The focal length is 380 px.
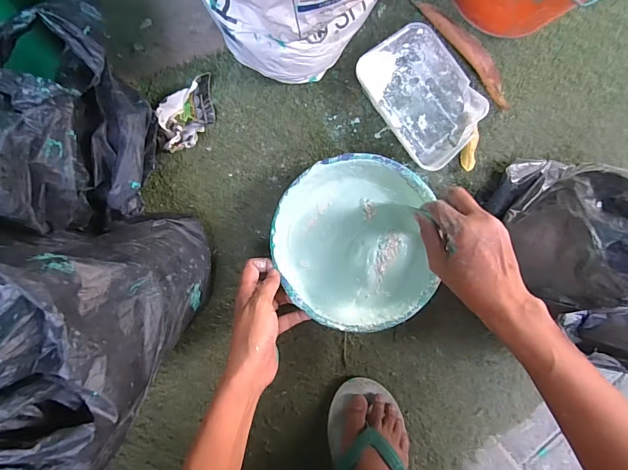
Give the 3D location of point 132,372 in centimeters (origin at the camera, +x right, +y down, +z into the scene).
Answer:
(-13.8, 10.4, 29.0)

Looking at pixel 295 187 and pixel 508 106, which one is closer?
pixel 295 187

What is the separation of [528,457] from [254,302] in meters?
0.460

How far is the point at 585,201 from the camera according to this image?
0.401 m

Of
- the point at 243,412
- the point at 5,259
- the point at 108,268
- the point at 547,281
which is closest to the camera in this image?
the point at 5,259

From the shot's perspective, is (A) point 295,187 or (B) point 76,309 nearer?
(B) point 76,309

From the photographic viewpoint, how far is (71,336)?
0.251m

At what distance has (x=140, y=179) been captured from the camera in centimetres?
37.4

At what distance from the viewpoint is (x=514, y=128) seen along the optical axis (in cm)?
53.2

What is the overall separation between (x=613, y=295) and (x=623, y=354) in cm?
17.4

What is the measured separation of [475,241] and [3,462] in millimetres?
367

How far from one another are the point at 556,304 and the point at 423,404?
0.763 ft

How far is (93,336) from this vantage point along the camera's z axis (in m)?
0.266

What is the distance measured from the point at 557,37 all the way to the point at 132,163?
582mm

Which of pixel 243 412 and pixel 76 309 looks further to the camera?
pixel 243 412

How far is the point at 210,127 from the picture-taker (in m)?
0.483

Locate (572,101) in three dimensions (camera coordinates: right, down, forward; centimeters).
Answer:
(36.7, -19.0, 54.4)

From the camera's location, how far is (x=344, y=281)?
1.510ft

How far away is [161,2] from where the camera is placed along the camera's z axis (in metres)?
0.489

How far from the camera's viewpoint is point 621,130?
0.551 meters

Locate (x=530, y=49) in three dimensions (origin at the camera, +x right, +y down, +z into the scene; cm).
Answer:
(30.2, -26.0, 53.5)

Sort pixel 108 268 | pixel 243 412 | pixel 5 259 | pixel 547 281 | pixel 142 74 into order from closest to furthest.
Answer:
pixel 5 259, pixel 108 268, pixel 243 412, pixel 547 281, pixel 142 74

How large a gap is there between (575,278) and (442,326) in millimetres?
191
